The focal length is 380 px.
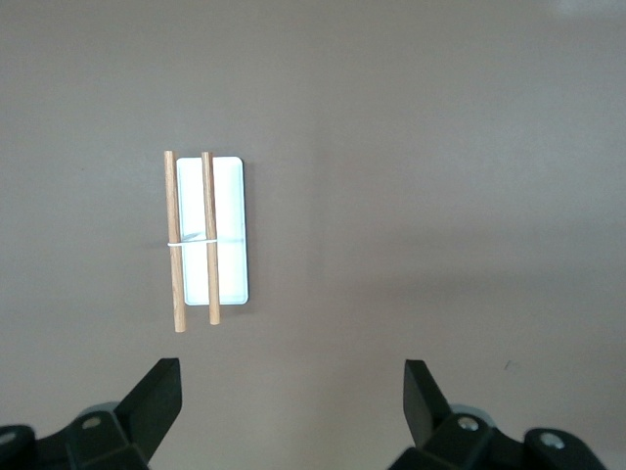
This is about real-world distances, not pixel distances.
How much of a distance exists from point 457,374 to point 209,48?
2.247 ft

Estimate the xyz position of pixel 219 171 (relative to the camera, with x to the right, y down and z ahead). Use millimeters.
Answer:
(-154, -107, 604)

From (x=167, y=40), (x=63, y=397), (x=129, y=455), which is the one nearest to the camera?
(x=129, y=455)

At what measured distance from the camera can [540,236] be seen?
0.638 m

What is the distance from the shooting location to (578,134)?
0.621m

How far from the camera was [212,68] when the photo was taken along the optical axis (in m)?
0.601

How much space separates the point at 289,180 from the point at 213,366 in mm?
344

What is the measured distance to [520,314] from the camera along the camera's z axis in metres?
0.652

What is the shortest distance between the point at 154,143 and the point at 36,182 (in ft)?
0.671

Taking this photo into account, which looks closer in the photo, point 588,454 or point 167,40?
point 588,454

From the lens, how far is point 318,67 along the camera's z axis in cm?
60.4

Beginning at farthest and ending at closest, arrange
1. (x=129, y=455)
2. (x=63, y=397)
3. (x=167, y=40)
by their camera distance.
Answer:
(x=63, y=397) > (x=167, y=40) > (x=129, y=455)

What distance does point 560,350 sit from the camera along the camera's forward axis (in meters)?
0.660

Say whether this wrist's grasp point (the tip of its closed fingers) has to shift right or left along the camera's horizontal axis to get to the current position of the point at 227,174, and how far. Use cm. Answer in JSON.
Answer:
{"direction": "left", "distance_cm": 13.1}

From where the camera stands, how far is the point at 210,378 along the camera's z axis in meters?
0.655

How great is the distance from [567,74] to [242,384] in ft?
2.457

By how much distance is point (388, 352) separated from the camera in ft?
2.150

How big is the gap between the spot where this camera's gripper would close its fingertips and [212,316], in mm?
400

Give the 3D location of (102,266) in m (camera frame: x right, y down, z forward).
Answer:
(-0.359, 0.046, 0.632)

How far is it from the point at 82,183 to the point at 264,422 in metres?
0.509

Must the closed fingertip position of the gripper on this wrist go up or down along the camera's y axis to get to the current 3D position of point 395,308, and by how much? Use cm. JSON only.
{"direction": "down", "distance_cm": 5.7}

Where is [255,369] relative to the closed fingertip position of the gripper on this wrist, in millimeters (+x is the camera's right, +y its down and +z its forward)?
(-94, 163, 491)

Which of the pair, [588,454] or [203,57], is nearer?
[588,454]

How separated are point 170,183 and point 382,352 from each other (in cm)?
43.7

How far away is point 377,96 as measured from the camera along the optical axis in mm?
610

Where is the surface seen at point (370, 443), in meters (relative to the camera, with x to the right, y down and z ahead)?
(0.097, 0.364, 0.673)

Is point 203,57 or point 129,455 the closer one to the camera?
point 129,455
